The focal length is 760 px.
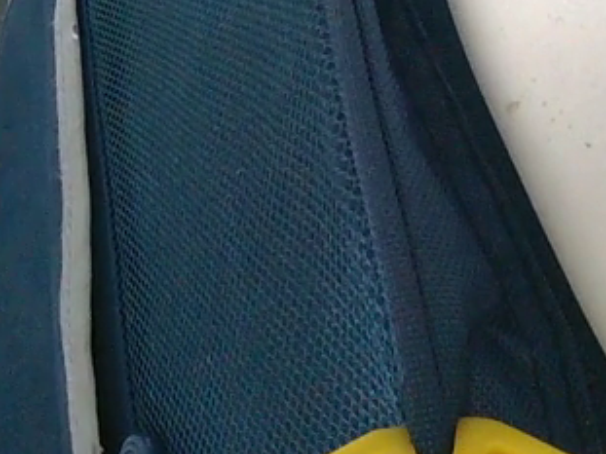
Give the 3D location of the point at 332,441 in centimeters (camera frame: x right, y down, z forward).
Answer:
(0.4, 2.9, 10.8)

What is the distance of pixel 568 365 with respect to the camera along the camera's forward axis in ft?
0.371

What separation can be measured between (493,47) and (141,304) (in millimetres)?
81

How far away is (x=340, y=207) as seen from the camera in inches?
4.35

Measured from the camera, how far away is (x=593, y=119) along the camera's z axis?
106 millimetres

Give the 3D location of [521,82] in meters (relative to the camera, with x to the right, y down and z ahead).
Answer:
(0.034, -0.023, 0.115)

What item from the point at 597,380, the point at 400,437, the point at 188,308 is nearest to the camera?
the point at 400,437

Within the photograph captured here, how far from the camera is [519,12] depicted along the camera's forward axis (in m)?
0.116

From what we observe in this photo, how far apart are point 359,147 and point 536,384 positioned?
0.044 meters

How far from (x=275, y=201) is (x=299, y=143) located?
10 mm

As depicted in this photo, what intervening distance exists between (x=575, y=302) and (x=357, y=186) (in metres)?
0.039

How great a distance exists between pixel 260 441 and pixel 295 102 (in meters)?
0.053

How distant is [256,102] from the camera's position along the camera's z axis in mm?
130

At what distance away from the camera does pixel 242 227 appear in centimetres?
12.9

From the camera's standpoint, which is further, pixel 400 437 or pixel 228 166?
pixel 228 166

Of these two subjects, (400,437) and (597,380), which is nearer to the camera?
(400,437)

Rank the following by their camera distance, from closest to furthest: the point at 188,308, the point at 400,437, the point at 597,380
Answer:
1. the point at 400,437
2. the point at 597,380
3. the point at 188,308

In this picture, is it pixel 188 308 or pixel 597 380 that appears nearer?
pixel 597 380

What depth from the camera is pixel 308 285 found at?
0.377 ft

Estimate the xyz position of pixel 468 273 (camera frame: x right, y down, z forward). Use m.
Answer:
(0.024, 0.007, 0.109)

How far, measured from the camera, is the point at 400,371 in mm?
95

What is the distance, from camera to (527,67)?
4.50 inches
